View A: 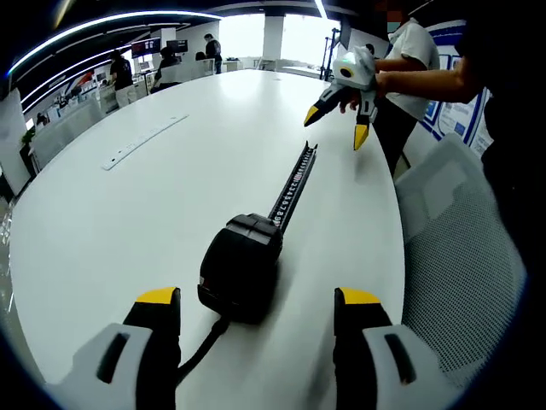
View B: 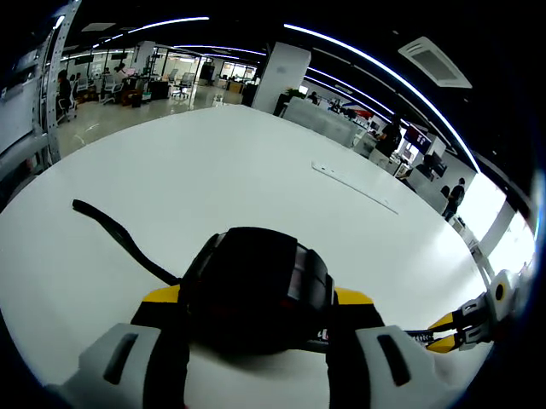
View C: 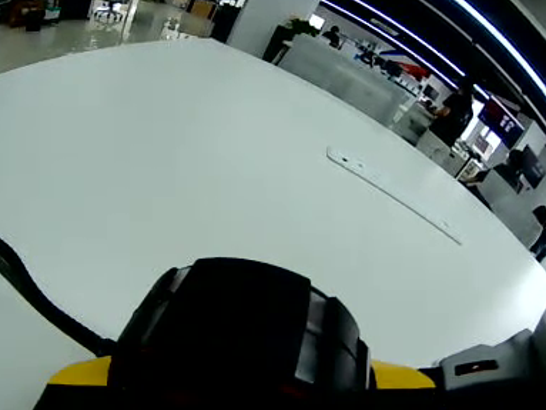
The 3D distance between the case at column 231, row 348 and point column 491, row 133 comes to 159 inches.
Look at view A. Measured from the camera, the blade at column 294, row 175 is 11 inches away.
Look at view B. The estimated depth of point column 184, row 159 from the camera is 11 inches.
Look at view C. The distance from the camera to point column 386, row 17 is 188 inches.
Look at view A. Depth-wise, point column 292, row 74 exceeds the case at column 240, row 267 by 53 inches.
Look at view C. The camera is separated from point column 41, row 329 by 4 inches.
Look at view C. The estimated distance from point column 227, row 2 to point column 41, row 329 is 236 inches.
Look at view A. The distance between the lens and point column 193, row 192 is 10 inches.
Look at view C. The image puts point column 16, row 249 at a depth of 5 inches.
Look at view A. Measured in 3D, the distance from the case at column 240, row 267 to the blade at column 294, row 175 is 8 inches.
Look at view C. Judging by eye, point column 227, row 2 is 183 inches from the camera.
